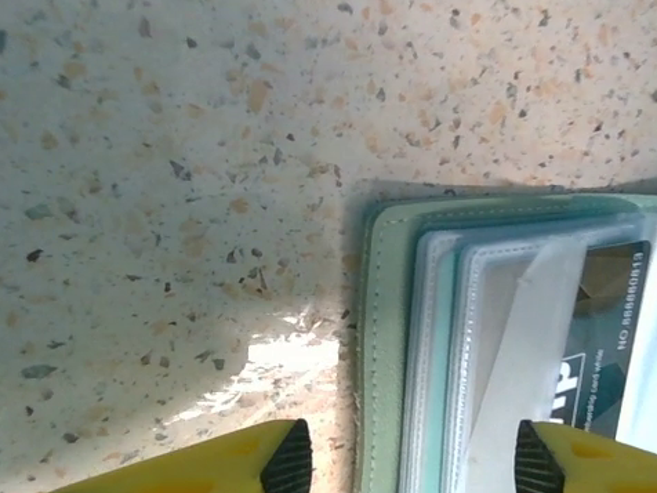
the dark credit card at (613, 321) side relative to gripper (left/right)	right
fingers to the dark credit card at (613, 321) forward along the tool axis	50mm
